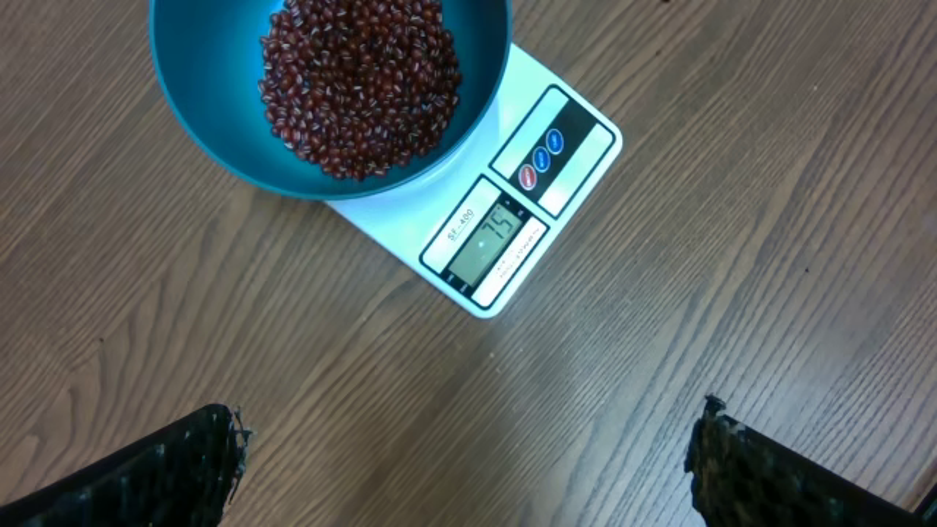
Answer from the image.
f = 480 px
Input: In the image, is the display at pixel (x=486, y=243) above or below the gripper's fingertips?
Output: Above
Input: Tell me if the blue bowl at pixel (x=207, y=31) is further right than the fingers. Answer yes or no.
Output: No
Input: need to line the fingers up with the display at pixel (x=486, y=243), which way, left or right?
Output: right
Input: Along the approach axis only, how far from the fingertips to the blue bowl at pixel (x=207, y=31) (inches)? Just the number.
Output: 8.1
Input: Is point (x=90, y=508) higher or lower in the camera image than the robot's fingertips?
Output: Lower
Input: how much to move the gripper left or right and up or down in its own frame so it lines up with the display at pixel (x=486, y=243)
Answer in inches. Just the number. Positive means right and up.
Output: 0.4, -1.9
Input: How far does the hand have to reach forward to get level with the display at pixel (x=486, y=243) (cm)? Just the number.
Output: 20.4
